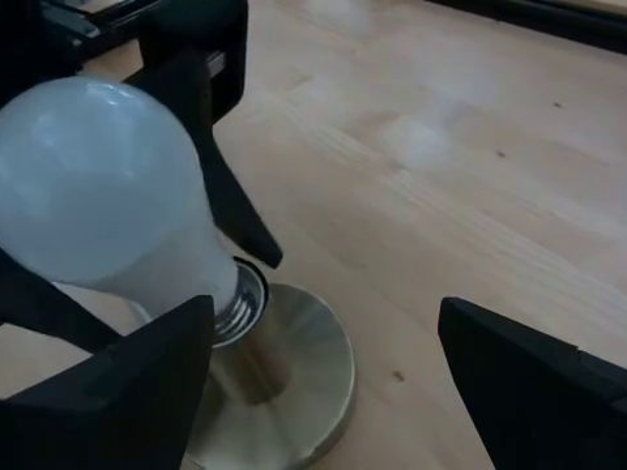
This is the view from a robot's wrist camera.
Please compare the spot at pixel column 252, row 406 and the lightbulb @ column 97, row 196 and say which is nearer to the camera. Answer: The lightbulb @ column 97, row 196, it seems.
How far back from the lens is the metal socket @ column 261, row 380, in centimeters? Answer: I'd say 17 cm.
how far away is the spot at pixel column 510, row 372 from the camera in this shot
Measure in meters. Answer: Around 0.08 m.
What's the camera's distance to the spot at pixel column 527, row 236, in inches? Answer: Looks like 10 in.
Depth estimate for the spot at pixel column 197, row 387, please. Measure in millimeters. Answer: Roughly 87 mm.
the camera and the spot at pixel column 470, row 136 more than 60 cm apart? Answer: no
